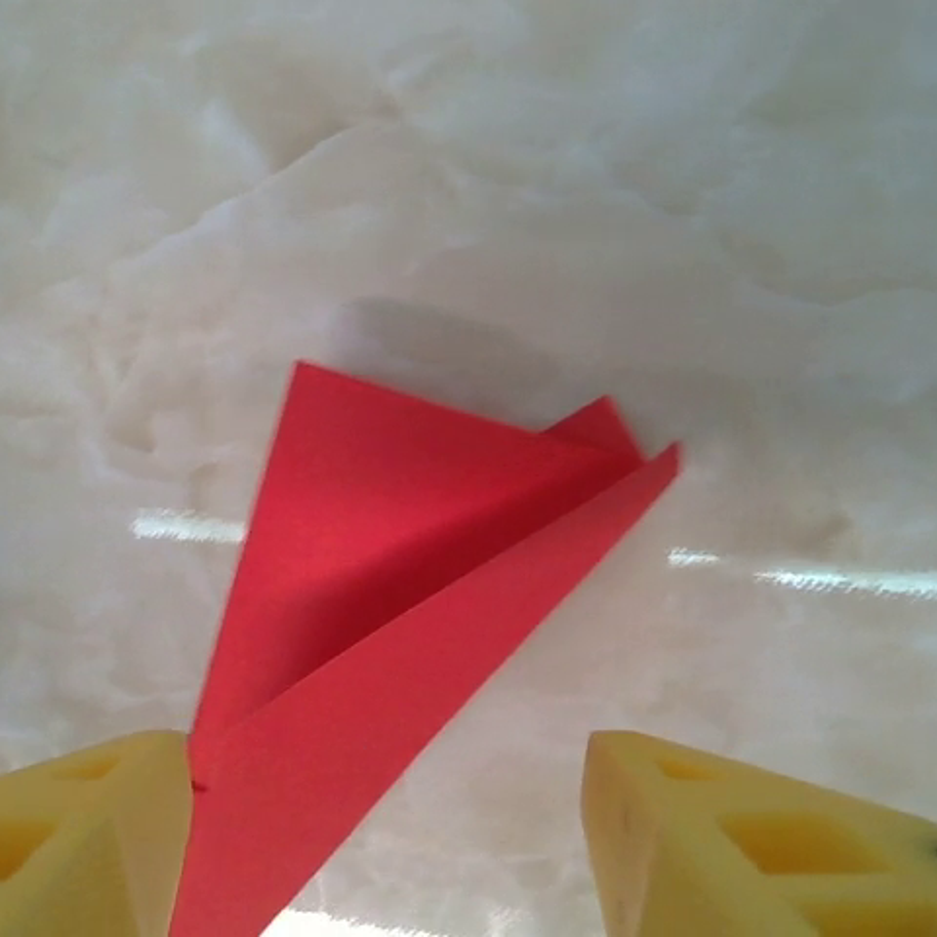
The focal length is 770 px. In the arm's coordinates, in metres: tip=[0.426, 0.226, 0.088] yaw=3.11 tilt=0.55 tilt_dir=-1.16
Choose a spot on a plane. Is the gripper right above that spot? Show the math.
Plane: pixel (403, 588)
Where the gripper would land: (475, 655)
Offset right in the picture ≈ -0.015 m
Offset up in the picture ≈ 0.015 m
Picture right, in the arm's axes = (cos(yaw), sin(yaw)) = (cos(3.11), sin(3.11)) = (-1.000, 0.032)
Picture up, in the arm's axes = (-sin(yaw), cos(yaw)) = (-0.032, -1.000)
Move = offset right × picture right + offset up × picture up = -0.015 × (-1.000, 0.032) + 0.015 × (-0.032, -1.000) = (0.015, -0.015) m
Goal = tip + move = (0.426, 0.226) + (0.015, -0.015) = (0.441, 0.211) m
Length of the move = √(0.015² + (-0.015)²) = 0.021 m
Lined up (within 0.02 m)? 0.021 ≥ 0.02, so no
